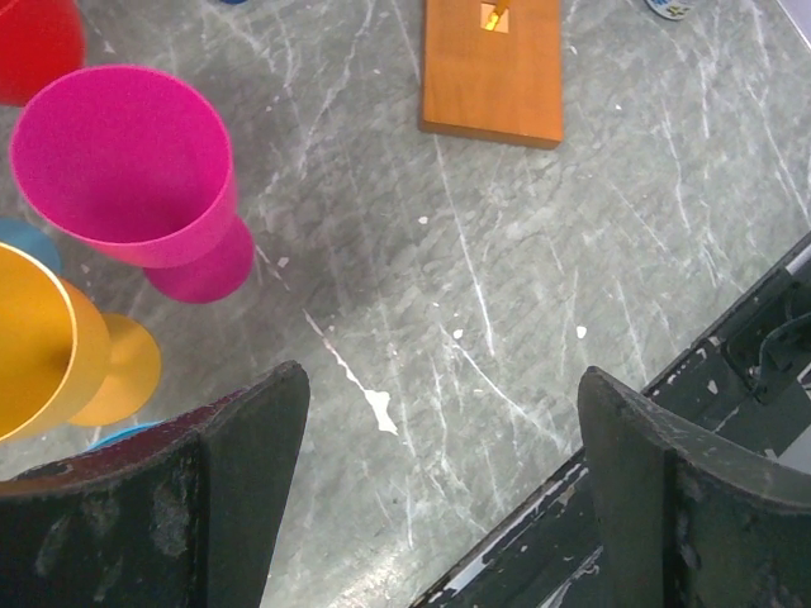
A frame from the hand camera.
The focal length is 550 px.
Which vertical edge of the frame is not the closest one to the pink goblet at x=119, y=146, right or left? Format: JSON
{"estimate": "right"}
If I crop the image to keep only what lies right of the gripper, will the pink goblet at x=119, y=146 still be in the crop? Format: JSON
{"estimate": "no"}
